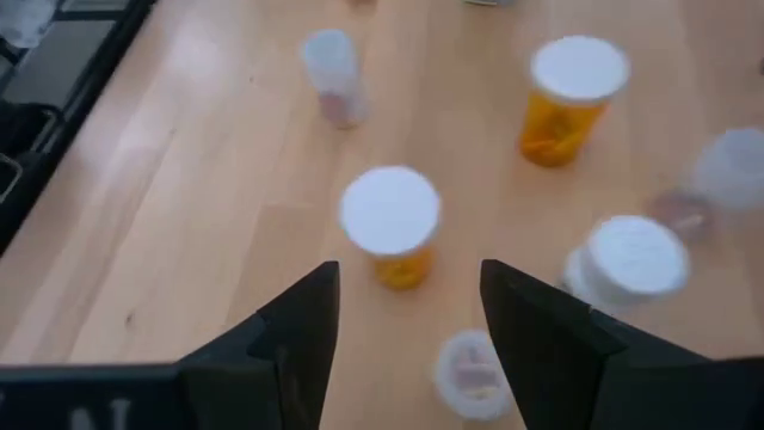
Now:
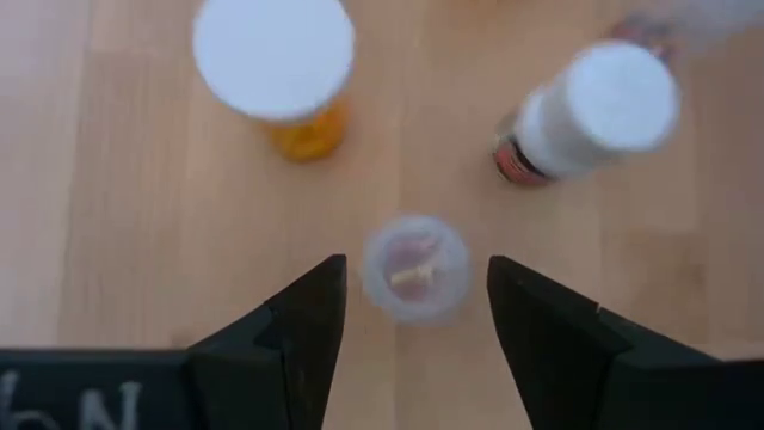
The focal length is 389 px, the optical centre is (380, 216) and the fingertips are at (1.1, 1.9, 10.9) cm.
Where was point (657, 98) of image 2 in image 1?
[666, 258]
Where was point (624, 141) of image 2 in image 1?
[646, 288]
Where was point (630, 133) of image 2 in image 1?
[648, 283]
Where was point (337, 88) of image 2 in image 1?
[425, 240]
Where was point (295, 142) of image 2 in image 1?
[393, 274]
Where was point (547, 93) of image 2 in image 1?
[581, 250]
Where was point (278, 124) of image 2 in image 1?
[383, 260]
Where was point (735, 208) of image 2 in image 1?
out of view
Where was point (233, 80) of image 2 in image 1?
[362, 230]
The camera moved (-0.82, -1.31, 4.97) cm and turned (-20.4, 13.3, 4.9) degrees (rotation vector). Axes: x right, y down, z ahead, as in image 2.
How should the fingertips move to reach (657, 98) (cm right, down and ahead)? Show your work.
Same point in image 1: (666, 258)
Lens distortion: small
With the camera's turn undone = (666, 258) rotated by (20.4, -13.3, -4.9) degrees = (548, 101)
Parallax in x = 548 - 657 = -109 px
Pixels from centre = 548 - 380 = 168 px
Depth = (focal length · move right - pixels from centre · move ahead) / parallax = (389 · (-0.82) - 168 · 4.97) / (-109) = (-318.98 - 834.96) / (-109) = -1153.94 / (-109) = 10.6 cm
Right of the camera ≈ 7.7 cm
Down from the camera ≈ -3.3 cm
Offset = (right, down, depth) - fingertips = (7.7, -3.3, 10.6) - (1.1, 1.9, 10.9) = (6.6, -5.2, -0.3) cm
Between the fingers? no
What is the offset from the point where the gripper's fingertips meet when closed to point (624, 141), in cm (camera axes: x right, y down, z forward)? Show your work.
Same point in image 1: (646, 288)
Lens distortion: small
With the camera's turn undone = (646, 288) rotated by (20.4, -13.3, -4.9) degrees = (530, 130)
Parallax in x = 530 - 624 = -94 px
Pixels from centre = 530 - 380 = 150 px
Depth = (focal length · move right - pixels from centre · move ahead) / parallax = (389 · (-0.82) - 150 · 4.97) / (-94) = (-318.98 - 745.5) / (-94) = -1064.48 / (-94) = 11.3 cm
Right of the camera = (x - centre x) · depth / focal length = (624 - 380) · 11.3 / 389 = 7.1 cm
Down from the camera = (y - centre y) · depth / focal length = (141 - 216) · 11.3 / 389 = -2.2 cm
Offset = (right, down, depth) - fingertips = (7.1, -2.2, 11.3) - (1.1, 1.9, 10.9) = (6.0, -4.1, 0.4) cm
Between the fingers? no
